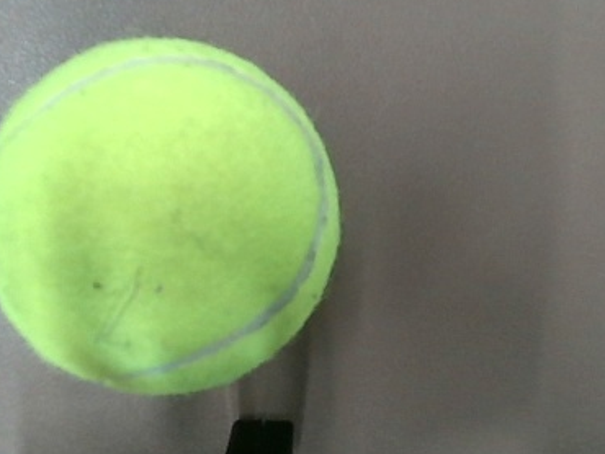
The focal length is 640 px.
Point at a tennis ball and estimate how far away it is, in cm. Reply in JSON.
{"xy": [156, 214], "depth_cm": 9.4}
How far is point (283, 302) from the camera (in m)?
0.11
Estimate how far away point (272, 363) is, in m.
0.15
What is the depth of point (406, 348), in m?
0.16
